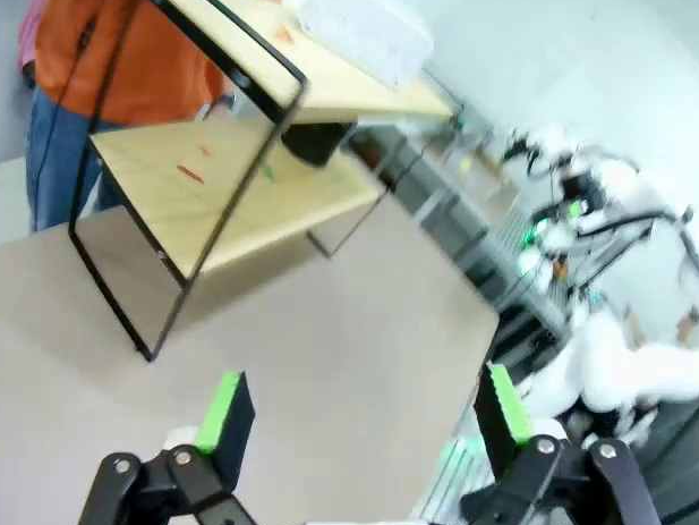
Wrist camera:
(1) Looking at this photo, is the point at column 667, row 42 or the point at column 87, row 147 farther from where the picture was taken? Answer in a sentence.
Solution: My answer is the point at column 667, row 42.
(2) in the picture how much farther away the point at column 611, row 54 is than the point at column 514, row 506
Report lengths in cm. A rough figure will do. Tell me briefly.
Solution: Just about 224 centimetres.
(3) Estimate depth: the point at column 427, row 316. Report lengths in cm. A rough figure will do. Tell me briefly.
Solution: About 79 centimetres from the camera.
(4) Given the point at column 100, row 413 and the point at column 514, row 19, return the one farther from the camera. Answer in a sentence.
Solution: I'd go with the point at column 514, row 19.
